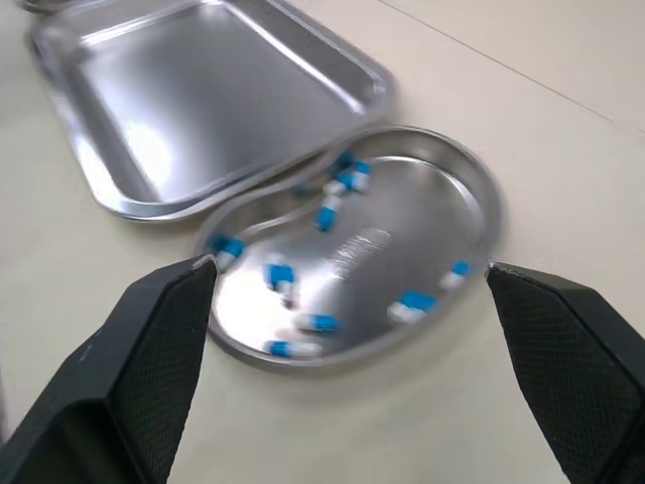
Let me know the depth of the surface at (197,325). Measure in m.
about 0.085 meters
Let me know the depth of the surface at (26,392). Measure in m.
about 0.190 meters
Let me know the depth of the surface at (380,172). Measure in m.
about 0.252 meters
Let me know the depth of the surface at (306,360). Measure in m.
about 0.164 meters
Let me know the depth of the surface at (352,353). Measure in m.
about 0.164 meters
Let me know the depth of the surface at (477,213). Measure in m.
about 0.227 meters
